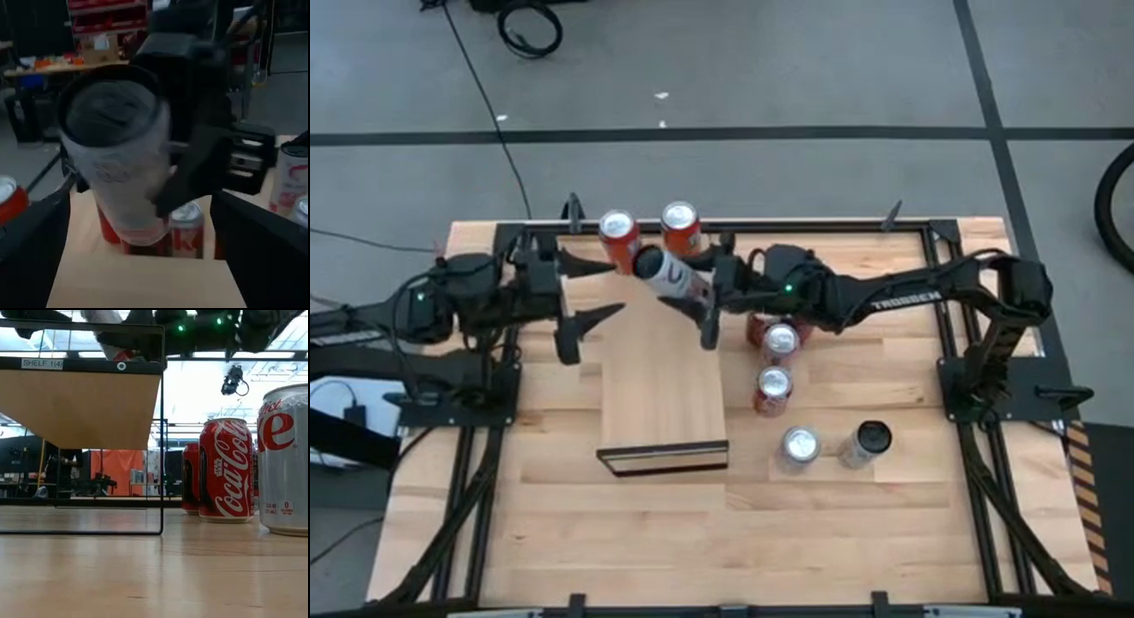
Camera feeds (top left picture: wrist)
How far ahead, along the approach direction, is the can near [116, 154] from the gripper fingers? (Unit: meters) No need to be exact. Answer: 0.05 meters
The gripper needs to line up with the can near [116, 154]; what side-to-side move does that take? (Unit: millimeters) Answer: 11 millimeters to the left
